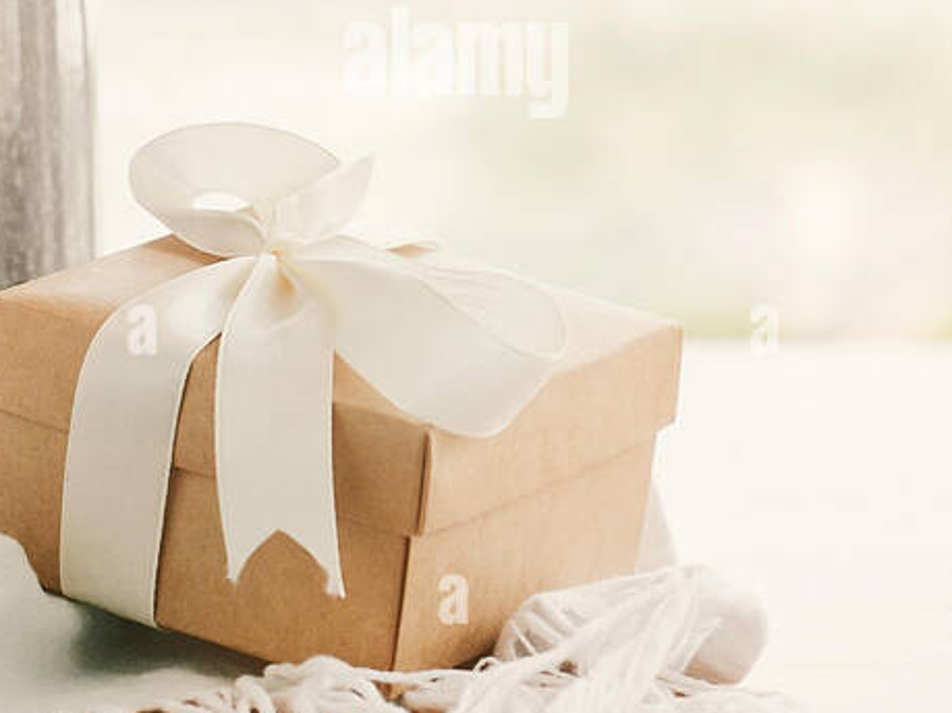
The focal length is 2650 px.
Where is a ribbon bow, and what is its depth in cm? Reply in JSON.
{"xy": [274, 353], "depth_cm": 57.4}
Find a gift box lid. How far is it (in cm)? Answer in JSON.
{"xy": [368, 425], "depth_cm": 56.2}
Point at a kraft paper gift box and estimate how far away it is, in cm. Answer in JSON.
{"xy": [386, 479], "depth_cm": 56.2}
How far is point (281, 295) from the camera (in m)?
0.603
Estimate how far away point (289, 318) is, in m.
0.586
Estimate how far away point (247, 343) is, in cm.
57.8
